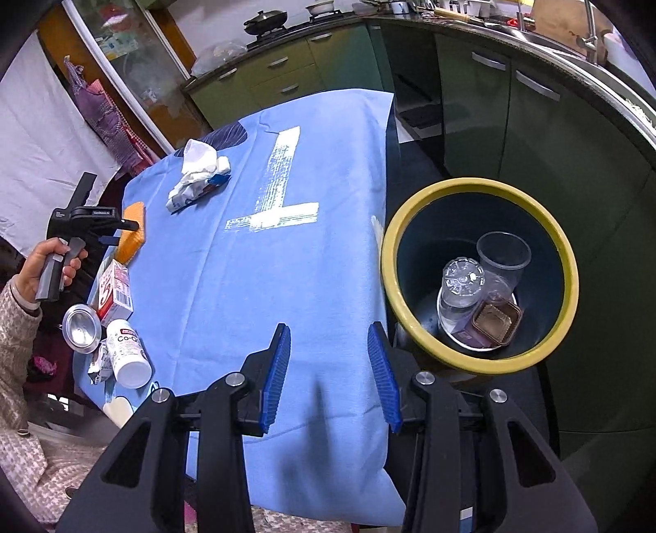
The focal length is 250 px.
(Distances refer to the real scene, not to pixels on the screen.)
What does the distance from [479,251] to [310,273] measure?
218 mm

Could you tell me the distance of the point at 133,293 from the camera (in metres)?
0.300

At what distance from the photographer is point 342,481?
5.01 inches

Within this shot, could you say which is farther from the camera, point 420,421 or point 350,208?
point 350,208

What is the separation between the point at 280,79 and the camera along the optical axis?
4.271ft

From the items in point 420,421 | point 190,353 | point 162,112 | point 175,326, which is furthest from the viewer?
point 162,112

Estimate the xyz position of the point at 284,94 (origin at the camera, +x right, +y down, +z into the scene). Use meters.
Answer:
(-0.282, -1.197, 1.400)

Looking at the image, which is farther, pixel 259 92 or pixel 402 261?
pixel 259 92

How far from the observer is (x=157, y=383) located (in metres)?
0.210

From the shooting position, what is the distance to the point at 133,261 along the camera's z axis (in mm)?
343

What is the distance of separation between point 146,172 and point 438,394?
718mm

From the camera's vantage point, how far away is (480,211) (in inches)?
11.14

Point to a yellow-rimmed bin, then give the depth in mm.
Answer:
(480, 187), 262 mm

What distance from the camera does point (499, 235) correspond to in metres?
0.278

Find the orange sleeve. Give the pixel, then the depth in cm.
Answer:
[135,230], 34.7 cm

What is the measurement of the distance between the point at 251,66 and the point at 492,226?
1.698 m

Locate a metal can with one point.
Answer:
(82, 328)

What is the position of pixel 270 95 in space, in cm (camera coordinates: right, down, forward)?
(-37.4, -119.3, 139.0)

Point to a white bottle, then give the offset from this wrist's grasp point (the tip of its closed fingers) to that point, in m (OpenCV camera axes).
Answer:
[129, 357], offset (-0.205, 0.054, 0.063)

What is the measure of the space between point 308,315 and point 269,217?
0.126 meters

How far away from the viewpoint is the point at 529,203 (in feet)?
0.742
